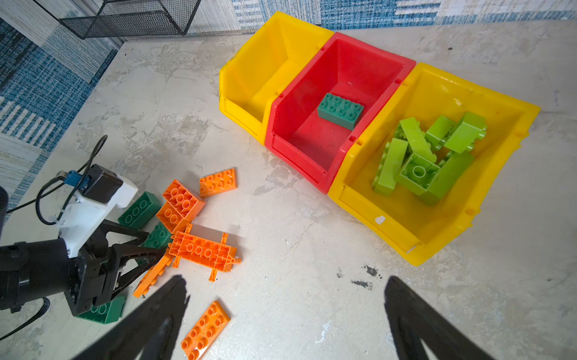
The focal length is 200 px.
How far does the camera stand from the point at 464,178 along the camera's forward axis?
0.708 ft

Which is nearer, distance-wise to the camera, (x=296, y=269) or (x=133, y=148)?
(x=296, y=269)

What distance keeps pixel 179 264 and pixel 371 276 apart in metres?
0.276

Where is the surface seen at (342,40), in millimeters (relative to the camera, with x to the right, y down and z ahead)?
(80, -179, 282)

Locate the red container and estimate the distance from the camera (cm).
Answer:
(343, 62), 31.0 cm

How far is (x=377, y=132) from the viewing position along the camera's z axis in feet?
0.759

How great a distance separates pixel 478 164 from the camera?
20.7cm

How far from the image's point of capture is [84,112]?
526mm

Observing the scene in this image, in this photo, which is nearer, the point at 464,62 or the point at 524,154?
the point at 524,154

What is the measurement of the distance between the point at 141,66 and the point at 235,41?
0.272 m

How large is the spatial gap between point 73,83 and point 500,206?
953mm

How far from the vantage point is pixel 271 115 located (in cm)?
28.0

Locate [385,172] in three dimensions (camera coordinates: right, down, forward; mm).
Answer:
(122, -6, 248)

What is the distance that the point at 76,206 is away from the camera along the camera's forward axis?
8.99 inches

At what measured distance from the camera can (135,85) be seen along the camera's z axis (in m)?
0.509

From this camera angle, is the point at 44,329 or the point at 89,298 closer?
the point at 89,298

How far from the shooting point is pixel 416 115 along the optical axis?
0.921 feet

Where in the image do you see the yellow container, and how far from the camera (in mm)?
(406,218), 254 mm

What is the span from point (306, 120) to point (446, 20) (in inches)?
12.26
